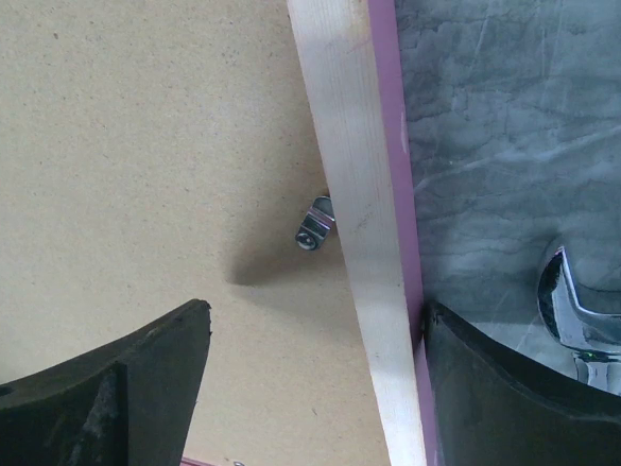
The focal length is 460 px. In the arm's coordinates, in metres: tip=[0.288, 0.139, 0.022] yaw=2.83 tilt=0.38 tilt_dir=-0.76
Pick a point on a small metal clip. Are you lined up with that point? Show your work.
Small metal clip: at (318, 223)
Spot straight below the gripper: (326, 288)
Gap right in the image ≈ -0.002 m
Gap up in the image ≈ 0.028 m
Image right, in the arm's axes = (cos(yaw), sin(yaw)) = (cos(2.83), sin(2.83)) = (-0.952, 0.307)
Image up, in the arm's axes = (-sin(yaw), cos(yaw)) = (-0.307, -0.952)
Move = gap right × image right + gap up × image up = -0.002 × (-0.952, 0.307) + 0.028 × (-0.307, -0.952) = (-0.007, -0.027) m
Goal = tip + move = (0.288, 0.139) + (-0.007, -0.027) = (0.281, 0.112) m
Length of the move = √((-0.007)² + (-0.027)²) = 0.028 m
Lined up (within 0.02 m)? 0.028 ≥ 0.02, so no
